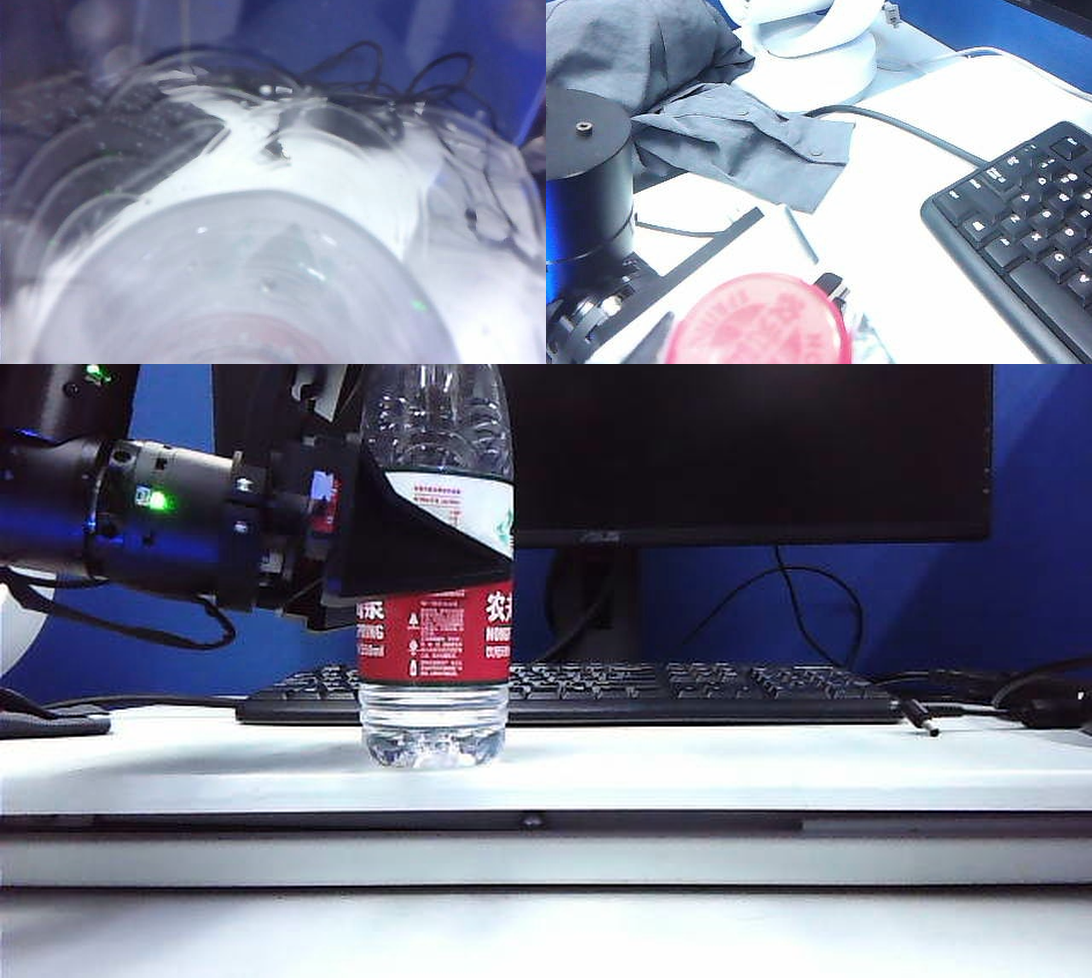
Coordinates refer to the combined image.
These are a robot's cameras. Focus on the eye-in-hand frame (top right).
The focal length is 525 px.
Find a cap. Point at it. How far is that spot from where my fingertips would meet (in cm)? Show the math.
Where the fingertips would meet: at (765, 321), depth ≈ 9.6 cm
Cap: at (757, 335), depth ≈ 8.3 cm
Ahead = object depth - fingertip depth = 8.3 - 9.6 = -1.3 cm
Right of the fingertips ≈ 0.0 cm
Down from the fingertips ≈ -0.2 cm
Distance = √(ahead² + right² + down²) = √((-1.3)² + 0.0² + (-0.2)²) = 1.3 cm
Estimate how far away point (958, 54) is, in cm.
60.8
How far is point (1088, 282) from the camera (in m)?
0.32
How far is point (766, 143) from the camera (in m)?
0.46
